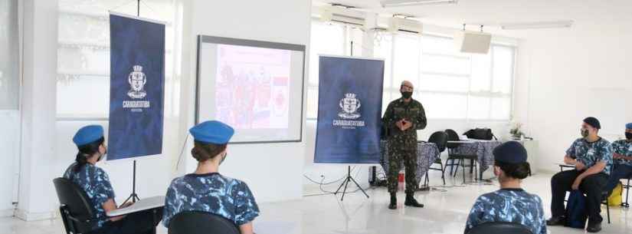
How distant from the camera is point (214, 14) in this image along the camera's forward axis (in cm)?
665

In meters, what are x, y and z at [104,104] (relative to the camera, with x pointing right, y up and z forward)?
(-2.27, 0.13, 6.46)

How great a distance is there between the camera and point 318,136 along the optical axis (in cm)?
750

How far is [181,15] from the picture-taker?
683 centimetres

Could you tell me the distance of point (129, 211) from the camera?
3.21 metres

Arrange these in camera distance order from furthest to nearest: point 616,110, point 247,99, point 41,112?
point 616,110 > point 247,99 > point 41,112

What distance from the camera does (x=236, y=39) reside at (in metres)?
6.78

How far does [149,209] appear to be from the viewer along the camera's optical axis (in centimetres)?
354

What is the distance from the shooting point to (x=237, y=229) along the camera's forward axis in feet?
8.45

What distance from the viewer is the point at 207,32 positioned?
660cm

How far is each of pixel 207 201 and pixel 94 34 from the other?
14.0ft

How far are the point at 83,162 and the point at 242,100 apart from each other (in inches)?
135

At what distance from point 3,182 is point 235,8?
3.01 meters

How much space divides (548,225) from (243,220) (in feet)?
15.7

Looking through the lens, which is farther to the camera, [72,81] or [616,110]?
[616,110]

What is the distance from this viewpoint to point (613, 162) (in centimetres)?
731

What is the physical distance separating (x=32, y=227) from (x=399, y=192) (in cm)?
479

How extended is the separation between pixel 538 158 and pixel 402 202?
570cm

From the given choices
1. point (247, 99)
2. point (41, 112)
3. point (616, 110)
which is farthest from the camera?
point (616, 110)

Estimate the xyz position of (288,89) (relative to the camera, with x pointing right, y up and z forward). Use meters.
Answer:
(-0.34, 0.34, 7.31)

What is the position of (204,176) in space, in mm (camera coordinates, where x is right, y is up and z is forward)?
(-507, -267, 2723)

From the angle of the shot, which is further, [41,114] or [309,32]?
[309,32]
